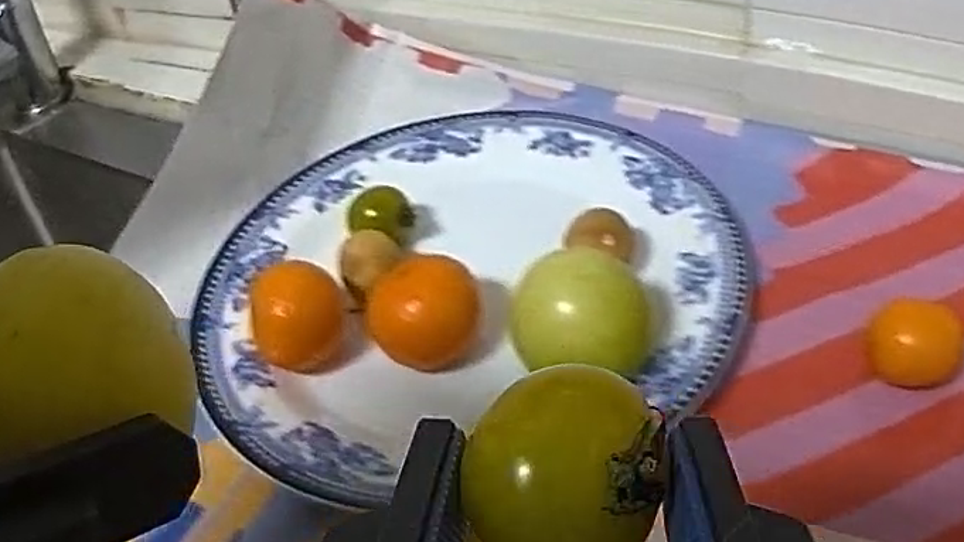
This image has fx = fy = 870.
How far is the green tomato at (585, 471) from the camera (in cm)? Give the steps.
Physical span ≈ 2.6 cm
Edges: (460, 471), (661, 471)
Apparent span = 661 - 460 = 201 px
Depth = focal length × physical span / apparent span = 870 × 2.6 / 201 = 11.3 cm
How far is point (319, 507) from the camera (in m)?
0.269
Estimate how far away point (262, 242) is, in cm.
36.4
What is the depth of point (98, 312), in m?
0.133
